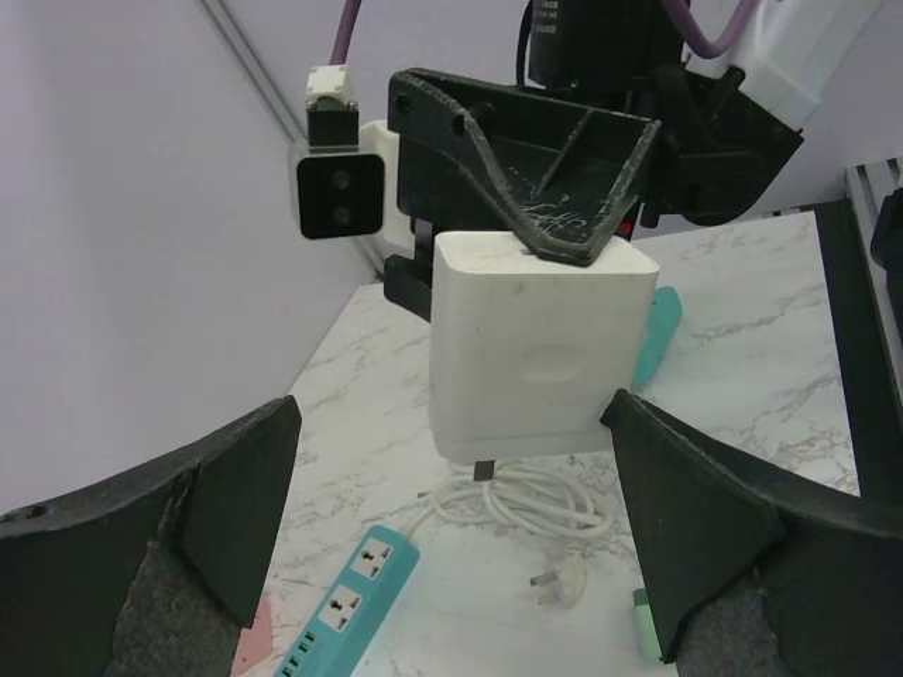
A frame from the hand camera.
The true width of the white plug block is two inches.
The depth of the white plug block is five inches.
